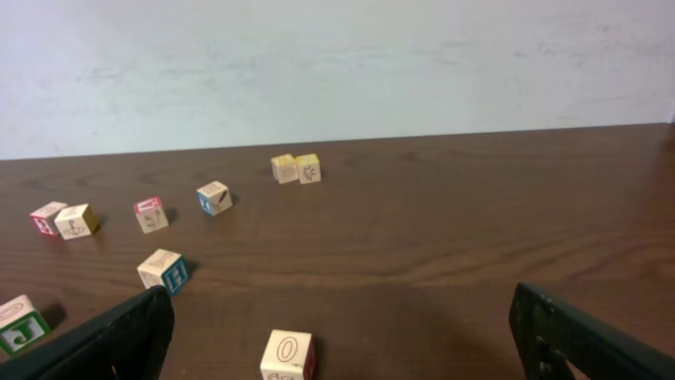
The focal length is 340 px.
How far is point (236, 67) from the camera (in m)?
0.544
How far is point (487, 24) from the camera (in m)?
0.504
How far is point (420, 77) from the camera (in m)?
0.546
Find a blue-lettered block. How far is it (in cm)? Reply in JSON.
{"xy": [162, 269], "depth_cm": 31.4}
